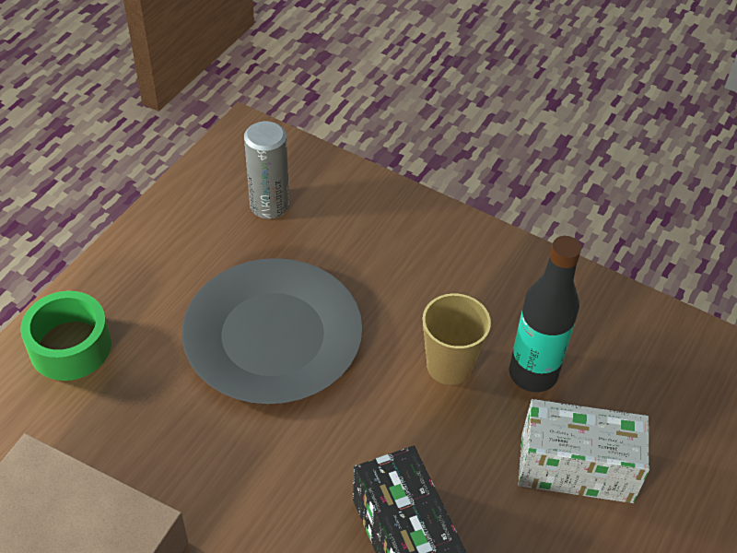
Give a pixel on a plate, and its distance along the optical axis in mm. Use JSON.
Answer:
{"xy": [272, 331], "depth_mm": 1310}

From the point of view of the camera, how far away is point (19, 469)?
1108 millimetres

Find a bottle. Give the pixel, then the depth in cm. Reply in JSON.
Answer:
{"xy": [547, 320], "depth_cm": 116.3}

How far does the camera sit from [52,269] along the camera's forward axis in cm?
255.4

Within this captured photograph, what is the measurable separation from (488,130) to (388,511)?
194.9 centimetres

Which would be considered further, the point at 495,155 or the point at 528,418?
the point at 495,155

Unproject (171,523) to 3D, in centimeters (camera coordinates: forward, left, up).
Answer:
(107.4, 19.8, -24.8)

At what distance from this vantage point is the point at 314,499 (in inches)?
46.24

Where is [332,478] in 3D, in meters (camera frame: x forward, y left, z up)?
(1.191, 0.041, -0.225)

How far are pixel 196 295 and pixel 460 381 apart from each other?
0.34 meters

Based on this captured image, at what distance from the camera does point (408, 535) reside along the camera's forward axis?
3.498 feet

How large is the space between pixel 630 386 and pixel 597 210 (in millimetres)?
1502

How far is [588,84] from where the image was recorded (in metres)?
3.03

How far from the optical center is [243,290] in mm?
1343

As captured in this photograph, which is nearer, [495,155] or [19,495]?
[19,495]

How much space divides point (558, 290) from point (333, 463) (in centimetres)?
31.6

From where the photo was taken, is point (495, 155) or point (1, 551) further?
point (495, 155)

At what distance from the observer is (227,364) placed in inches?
50.15

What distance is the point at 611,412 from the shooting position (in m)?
1.17
